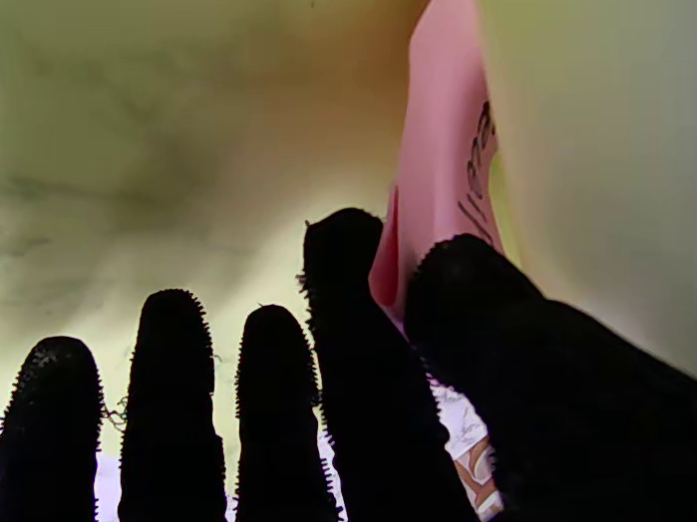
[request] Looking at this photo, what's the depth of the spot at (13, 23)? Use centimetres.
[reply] 9.6
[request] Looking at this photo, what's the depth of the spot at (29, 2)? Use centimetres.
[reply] 9.6
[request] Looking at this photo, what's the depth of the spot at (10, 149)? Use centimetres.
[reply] 10.9
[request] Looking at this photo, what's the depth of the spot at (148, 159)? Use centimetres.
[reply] 13.1
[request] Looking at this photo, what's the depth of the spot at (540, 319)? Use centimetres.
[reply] 7.1
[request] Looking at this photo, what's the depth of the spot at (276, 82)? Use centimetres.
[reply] 13.9
